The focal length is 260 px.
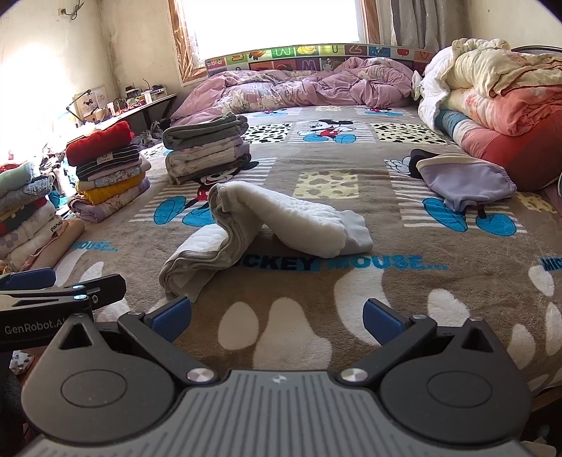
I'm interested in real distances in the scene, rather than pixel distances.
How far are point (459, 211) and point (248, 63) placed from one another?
5.787 feet

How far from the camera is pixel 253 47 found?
5.188ft

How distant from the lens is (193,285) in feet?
1.19

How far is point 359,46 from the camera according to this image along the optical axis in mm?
1368

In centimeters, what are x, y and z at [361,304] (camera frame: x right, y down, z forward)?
(10.8, 8.6, 31.6)

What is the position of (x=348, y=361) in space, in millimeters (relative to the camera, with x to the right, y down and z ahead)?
(79, 138, 262)

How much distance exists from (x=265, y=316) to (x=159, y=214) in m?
0.38

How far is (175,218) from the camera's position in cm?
53.2

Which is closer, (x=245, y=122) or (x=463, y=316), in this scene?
(x=463, y=316)

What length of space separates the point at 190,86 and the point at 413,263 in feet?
6.88

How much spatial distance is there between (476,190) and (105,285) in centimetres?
64.3

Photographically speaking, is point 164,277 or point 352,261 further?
point 352,261

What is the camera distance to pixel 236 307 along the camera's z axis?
341 mm

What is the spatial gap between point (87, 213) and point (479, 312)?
89.2 cm

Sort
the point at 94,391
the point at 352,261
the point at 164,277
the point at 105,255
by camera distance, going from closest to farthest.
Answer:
the point at 94,391 → the point at 164,277 → the point at 352,261 → the point at 105,255

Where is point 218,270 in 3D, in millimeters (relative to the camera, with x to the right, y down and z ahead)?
(-91, 51, 395)

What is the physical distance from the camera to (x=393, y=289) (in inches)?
12.76

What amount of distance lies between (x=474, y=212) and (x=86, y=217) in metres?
0.98

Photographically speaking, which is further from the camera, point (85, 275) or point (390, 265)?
point (85, 275)

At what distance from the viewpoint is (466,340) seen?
0.07 meters

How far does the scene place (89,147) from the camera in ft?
1.68

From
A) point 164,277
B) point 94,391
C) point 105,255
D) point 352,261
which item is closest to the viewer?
point 94,391

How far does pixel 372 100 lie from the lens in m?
1.25
